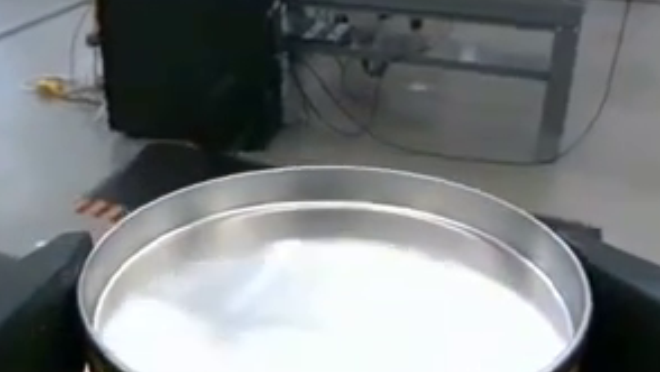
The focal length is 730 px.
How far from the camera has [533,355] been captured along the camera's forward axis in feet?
0.314

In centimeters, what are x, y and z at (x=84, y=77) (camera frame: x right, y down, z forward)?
(-109.7, -48.4, 315.2)

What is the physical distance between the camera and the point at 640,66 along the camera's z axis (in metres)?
3.563

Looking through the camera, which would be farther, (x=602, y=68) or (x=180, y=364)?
(x=602, y=68)

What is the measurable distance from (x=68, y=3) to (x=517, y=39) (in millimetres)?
2504

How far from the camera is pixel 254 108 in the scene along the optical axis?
101.06 inches

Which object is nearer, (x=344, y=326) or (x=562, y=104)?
(x=344, y=326)

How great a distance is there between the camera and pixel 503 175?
2.533 meters

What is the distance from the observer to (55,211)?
7.170ft

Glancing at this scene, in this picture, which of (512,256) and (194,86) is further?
(194,86)

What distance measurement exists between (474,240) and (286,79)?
9.792 ft

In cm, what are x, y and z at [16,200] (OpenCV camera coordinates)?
(-99.3, 4.8, 224.4)

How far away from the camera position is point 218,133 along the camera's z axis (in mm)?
2596

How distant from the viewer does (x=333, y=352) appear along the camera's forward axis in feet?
0.307

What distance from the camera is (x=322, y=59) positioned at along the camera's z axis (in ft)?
10.918

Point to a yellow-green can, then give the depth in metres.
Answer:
[331, 332], 0.097 metres

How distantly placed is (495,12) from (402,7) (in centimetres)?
31.1
